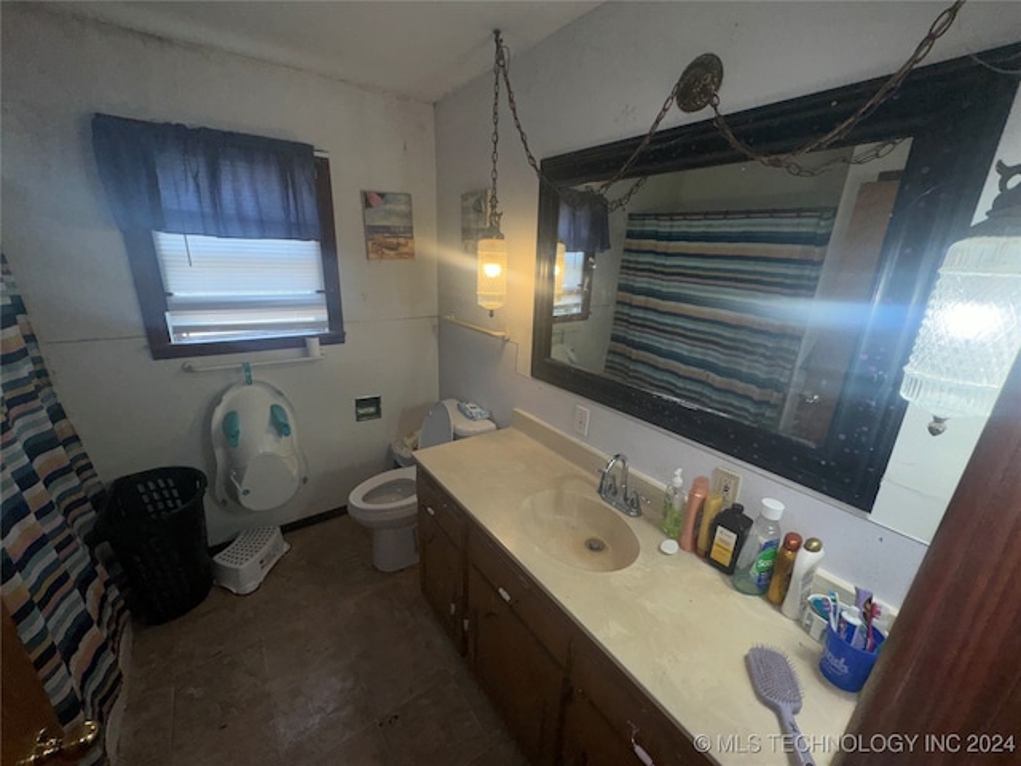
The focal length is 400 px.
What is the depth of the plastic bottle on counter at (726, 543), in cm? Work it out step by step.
Edge pixels: (740, 503), (714, 567)
Physical size across the view ~ 18.0 cm
Size in the image = sqrt((740 - 714)**2 + (567 - 503)**2) = 69 px
Distance from the camera = focal length * physical size / size in the image = 400 * 18.0 / 69 = 104.3 cm
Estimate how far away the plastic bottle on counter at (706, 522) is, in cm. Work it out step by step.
Edge pixels: (717, 492), (696, 554)
Physical size across the view ~ 17.8 cm
Size in the image = sqrt((717 - 696)**2 + (554 - 492)**2) = 65 px
Distance from the camera = focal length * physical size / size in the image = 400 * 17.8 / 65 = 109.5 cm
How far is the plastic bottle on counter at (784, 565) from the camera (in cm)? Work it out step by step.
Edge pixels: (795, 532), (772, 605)
Physical size across the view ~ 18.4 cm
Size in the image = sqrt((795 - 772)**2 + (605 - 532)**2) = 77 px
Distance from the camera = focal length * physical size / size in the image = 400 * 18.4 / 77 = 95.6 cm
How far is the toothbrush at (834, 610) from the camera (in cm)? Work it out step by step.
Edge pixels: (833, 591), (835, 630)
Physical size across the view ~ 8.2 cm
Size in the image = sqrt((835 - 833)**2 + (630 - 591)**2) = 39 px
Distance from the camera = focal length * physical size / size in the image = 400 * 8.2 / 39 = 84.1 cm
